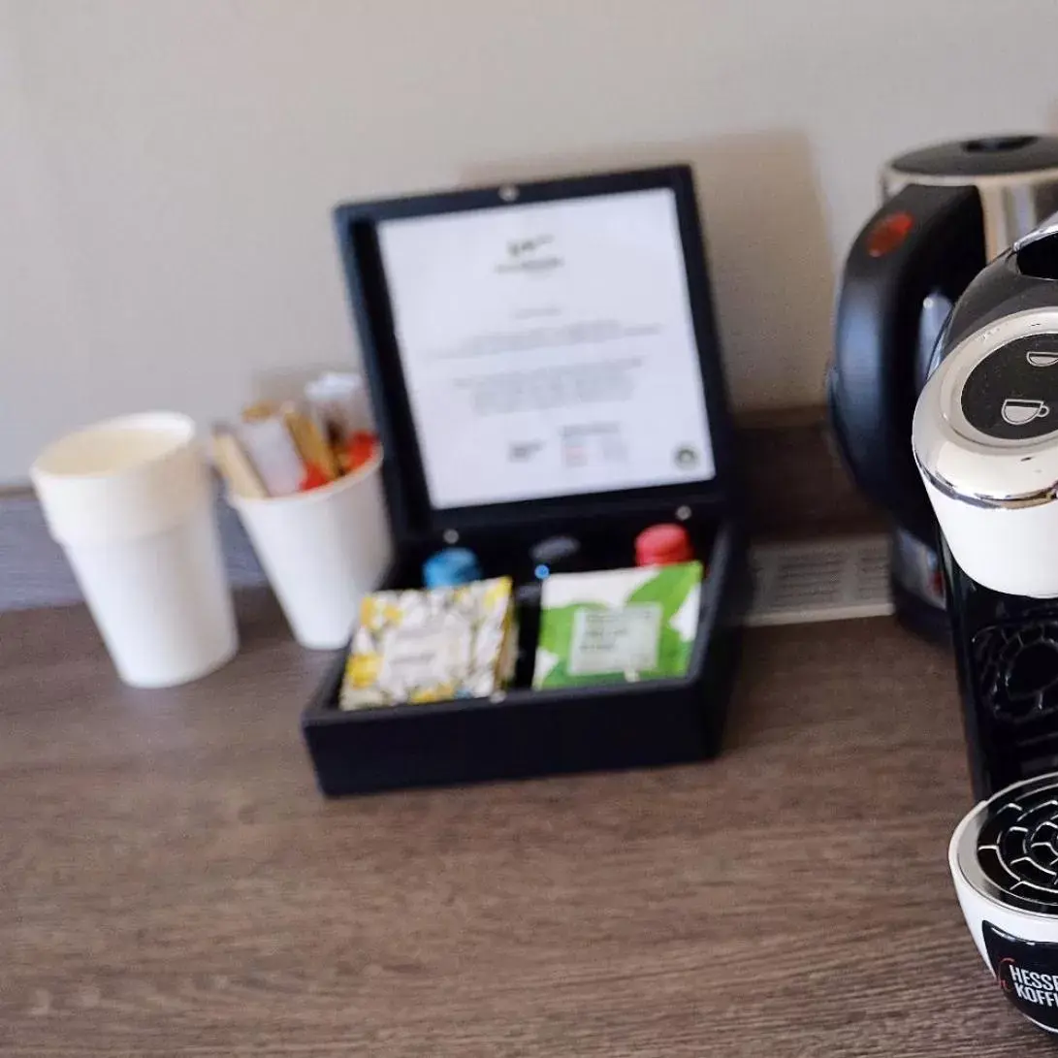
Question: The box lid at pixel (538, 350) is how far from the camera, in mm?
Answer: Around 1158 mm.

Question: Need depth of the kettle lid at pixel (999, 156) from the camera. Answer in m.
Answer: Around 1.030 m.

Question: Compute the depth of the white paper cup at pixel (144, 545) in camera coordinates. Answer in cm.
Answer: Around 112.6 cm.

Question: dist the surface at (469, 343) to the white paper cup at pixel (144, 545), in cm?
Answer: Around 18.2 cm.

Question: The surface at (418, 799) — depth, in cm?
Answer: Around 102.2 cm.

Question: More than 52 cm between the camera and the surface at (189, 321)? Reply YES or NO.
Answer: YES.

